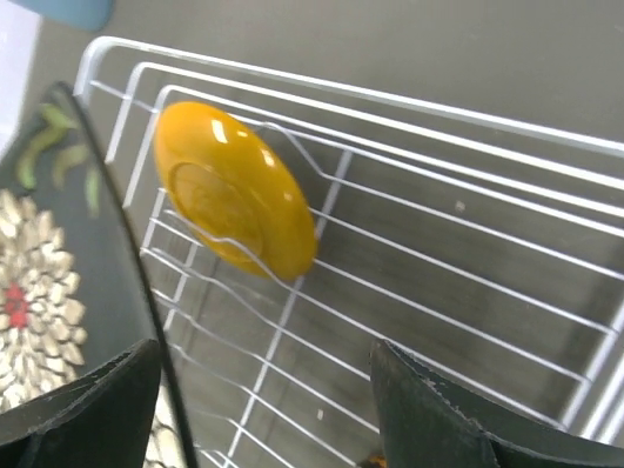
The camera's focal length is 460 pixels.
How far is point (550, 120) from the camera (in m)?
0.280
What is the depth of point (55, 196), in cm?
20.6
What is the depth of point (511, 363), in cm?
29.0
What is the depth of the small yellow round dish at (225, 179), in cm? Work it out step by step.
Actual size ~ 14.5 cm
Edges: (159, 117), (308, 267)
Apparent size = sqrt((308 - 159)**2 + (267 - 117)**2) = 211 px
Distance = focal length * actual size / apparent size = 460 * 14.5 / 211 = 31.6 cm
